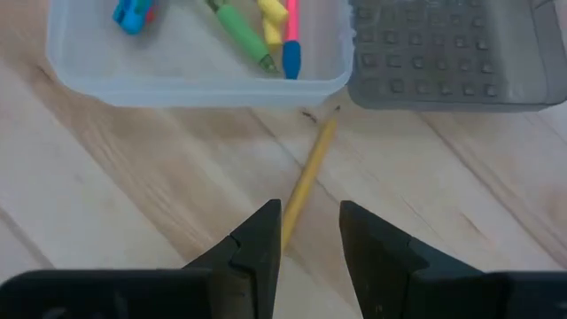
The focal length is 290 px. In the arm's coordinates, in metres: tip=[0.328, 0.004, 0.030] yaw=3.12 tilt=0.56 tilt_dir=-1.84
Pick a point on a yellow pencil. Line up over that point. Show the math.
Yellow pencil: pixel (303, 185)
Spot straight below the gripper: (290, 211)
Error right in the image ~ 0.008 m
Error up in the image ~ 0.014 m
Image right, in the arm's axes = (cos(yaw), sin(yaw)) = (cos(3.12), sin(3.12)) = (-1.000, 0.022)
Image up, in the arm's axes = (-sin(yaw), cos(yaw)) = (-0.022, -1.000)
Move = error right * image right + error up * image up = 0.008 * (-1.000, 0.022) + 0.014 * (-0.022, -1.000) = (-0.008, -0.014) m
Goal = tip + move = (0.328, 0.004) + (-0.008, -0.014) = (0.320, -0.010) m
Length of the move = sqrt((-0.008)**2 + (-0.014)**2) = 0.016 m
Already lined up (within 0.02 m)? 0.016 < 0.02, so yes
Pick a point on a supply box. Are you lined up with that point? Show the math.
Supply box: pixel (196, 84)
Spot straight below the gripper: (290, 211)
Error right in the image ~ -0.048 m
Error up in the image ~ 0.054 m
Image right, in the arm's axes = (cos(yaw), sin(yaw)) = (cos(3.12), sin(3.12)) = (-1.000, 0.022)
Image up, in the arm's axes = (-sin(yaw), cos(yaw)) = (-0.022, -1.000)
Move = error right * image right + error up * image up = -0.048 * (-1.000, 0.022) + 0.054 * (-0.022, -1.000) = (0.047, -0.055) m
Goal = tip + move = (0.328, 0.004) + (0.047, -0.055) = (0.375, -0.051) m
Length of the move = sqrt(0.047**2 + (-0.055)**2) = 0.072 m
Lined up (within 0.02 m)? 0.072 >= 0.02, so no
